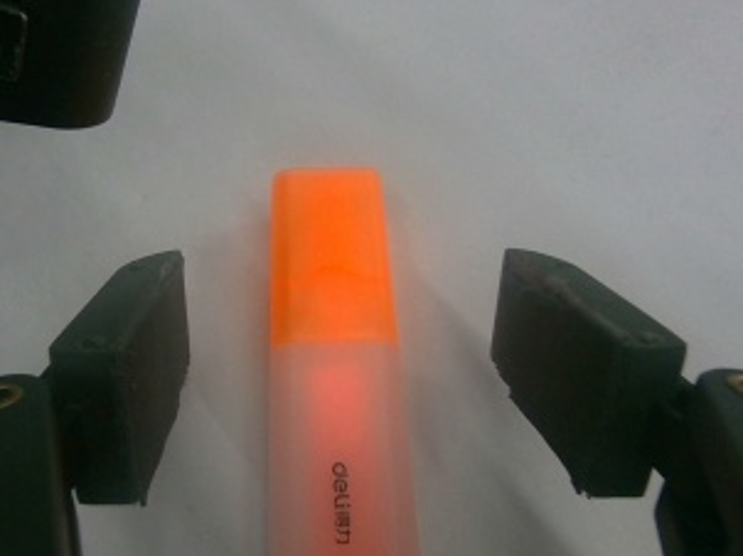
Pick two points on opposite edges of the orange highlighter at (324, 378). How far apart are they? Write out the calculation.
Physical size ≈ 2.4 cm
Endpoints: (269, 378), (399, 378)
Size in pixels = 399 - 269 = 130 px
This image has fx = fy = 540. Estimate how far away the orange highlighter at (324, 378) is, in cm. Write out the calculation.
Distance from the camera = focal length * physical size / size in pixels = 540 * 2.4 / 130 = 10.0 cm
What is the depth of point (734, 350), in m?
0.113
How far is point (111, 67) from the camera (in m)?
0.072
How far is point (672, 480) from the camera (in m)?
0.065
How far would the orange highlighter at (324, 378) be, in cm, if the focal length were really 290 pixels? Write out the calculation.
Distance from the camera = focal length * physical size / size in pixels = 290 * 2.4 / 130 = 5.4 cm
